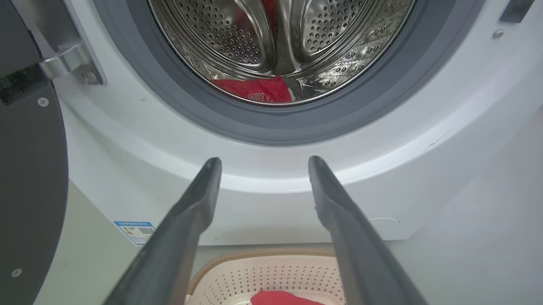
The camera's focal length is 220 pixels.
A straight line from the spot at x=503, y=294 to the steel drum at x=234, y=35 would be 83.6 centimetres long.
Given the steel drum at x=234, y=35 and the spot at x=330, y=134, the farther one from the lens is the steel drum at x=234, y=35.
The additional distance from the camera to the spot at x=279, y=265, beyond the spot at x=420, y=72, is 14.6 centimetres.
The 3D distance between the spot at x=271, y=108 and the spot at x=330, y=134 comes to 10.1 centimetres.
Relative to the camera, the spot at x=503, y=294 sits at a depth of 43.9 centimetres.
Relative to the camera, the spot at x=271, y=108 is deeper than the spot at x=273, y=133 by 4.8 centimetres.
